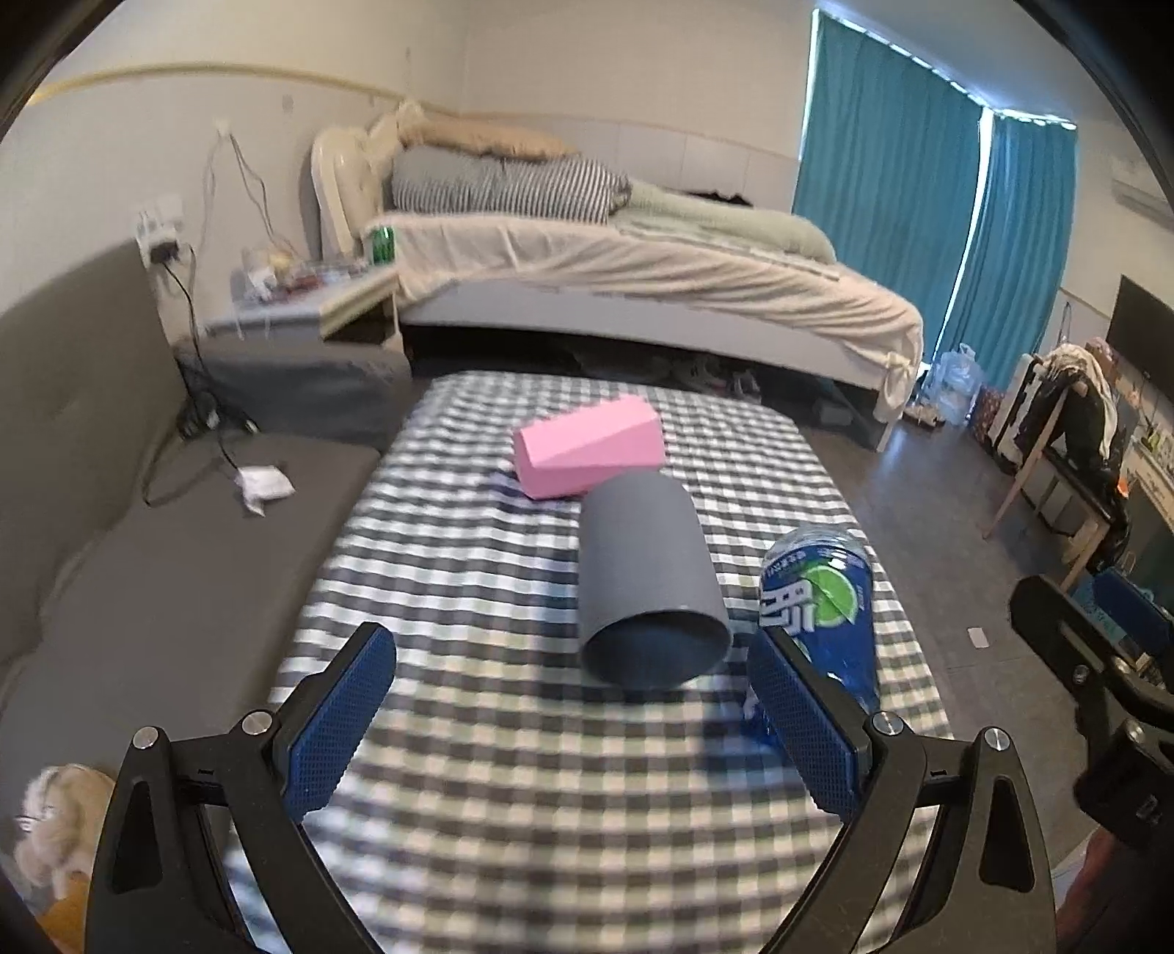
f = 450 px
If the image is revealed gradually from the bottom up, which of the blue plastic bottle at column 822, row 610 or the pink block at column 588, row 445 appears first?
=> the blue plastic bottle
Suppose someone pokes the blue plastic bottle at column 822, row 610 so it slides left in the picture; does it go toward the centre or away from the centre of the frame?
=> toward the centre
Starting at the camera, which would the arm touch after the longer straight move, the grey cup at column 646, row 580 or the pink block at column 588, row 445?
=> the pink block
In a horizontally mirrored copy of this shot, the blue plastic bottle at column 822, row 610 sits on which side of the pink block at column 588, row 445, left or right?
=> left
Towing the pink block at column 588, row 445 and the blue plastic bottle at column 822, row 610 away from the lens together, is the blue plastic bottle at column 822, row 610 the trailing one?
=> yes
